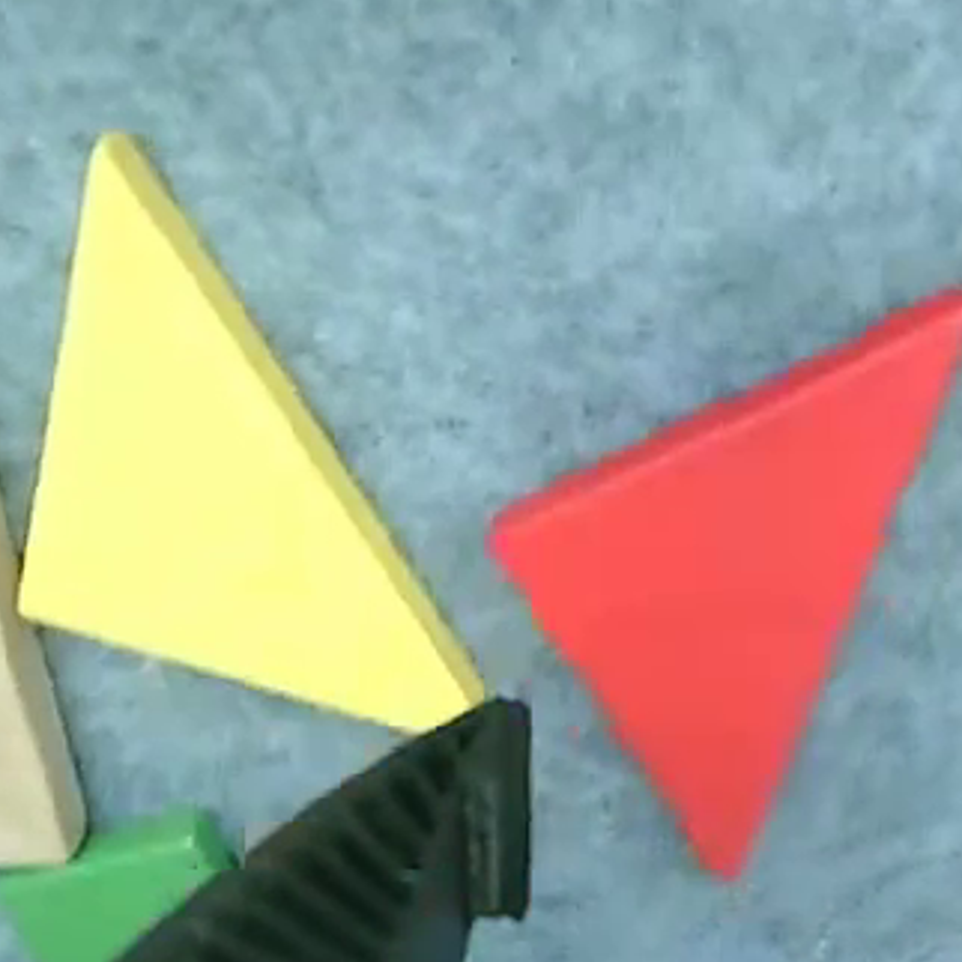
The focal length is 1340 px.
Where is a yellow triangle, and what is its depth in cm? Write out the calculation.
Pixel: (195, 503)
Edge pixels: (19, 595), (310, 406)
Size in pixels = √((310 - 19)² + (595 - 406)²) = 347 px
Physical size ≈ 4.8 cm
Depth = focal length · physical size / size in pixels = 1340 · 4.8 / 347 = 18.5 cm
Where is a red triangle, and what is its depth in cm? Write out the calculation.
Pixel: (745, 560)
Edge pixels: (583, 469), (859, 590)
Size in pixels = √((859 - 583)² + (590 - 469)²) = 301 px
Physical size ≈ 3.9 cm
Depth = focal length · physical size / size in pixels = 1340 · 3.9 / 301 = 17.4 cm
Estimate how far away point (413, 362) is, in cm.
17.2
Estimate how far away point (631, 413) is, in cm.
17.4
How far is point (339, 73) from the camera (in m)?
0.156
